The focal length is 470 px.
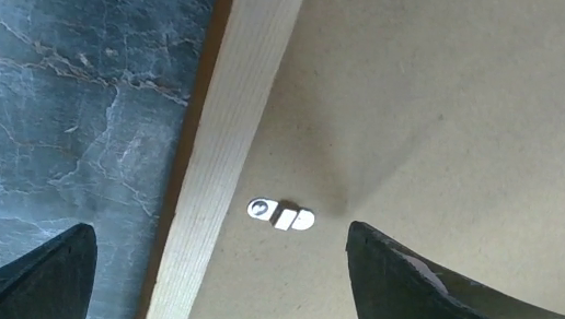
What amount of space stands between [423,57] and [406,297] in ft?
0.23

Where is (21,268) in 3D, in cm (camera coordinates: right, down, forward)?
(-5.8, 2.4, 9.7)

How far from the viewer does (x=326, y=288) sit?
0.603 feet

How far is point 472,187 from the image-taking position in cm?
17.0

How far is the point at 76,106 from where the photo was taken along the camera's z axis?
12.6 centimetres

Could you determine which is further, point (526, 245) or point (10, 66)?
point (526, 245)

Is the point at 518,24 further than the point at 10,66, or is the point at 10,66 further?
the point at 518,24

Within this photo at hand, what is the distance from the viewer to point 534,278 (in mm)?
206

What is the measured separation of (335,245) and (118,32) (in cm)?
10.3

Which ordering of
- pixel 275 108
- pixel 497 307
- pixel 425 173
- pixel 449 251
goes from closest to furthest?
1. pixel 497 307
2. pixel 275 108
3. pixel 425 173
4. pixel 449 251

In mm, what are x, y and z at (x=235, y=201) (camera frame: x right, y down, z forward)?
(-15, 14, 152)

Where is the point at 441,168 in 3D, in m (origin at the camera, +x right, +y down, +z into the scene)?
(0.052, 0.003, 0.163)

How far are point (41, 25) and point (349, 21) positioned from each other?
0.08 metres

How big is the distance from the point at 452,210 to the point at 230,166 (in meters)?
0.08

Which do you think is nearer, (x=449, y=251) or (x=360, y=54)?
(x=360, y=54)

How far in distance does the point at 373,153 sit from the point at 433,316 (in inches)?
2.76

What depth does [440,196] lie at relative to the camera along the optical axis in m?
0.17

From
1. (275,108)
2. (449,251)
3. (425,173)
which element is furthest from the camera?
(449,251)

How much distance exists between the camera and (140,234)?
0.514ft

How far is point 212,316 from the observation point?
0.591 ft

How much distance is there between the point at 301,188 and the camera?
15.5 cm

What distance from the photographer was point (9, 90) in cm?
11.8

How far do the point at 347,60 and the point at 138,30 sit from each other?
0.06 meters
